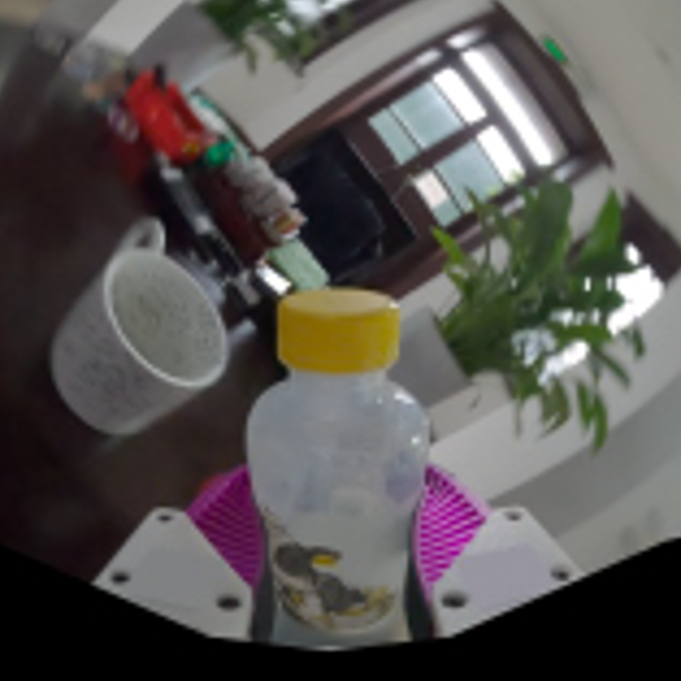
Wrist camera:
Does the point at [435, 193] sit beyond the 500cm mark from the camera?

No

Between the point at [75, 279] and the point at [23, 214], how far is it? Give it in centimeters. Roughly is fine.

7cm

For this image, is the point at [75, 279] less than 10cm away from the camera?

No

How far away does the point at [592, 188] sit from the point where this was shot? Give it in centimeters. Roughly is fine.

275cm

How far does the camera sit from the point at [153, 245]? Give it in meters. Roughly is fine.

0.24m

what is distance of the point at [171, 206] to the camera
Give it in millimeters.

374mm

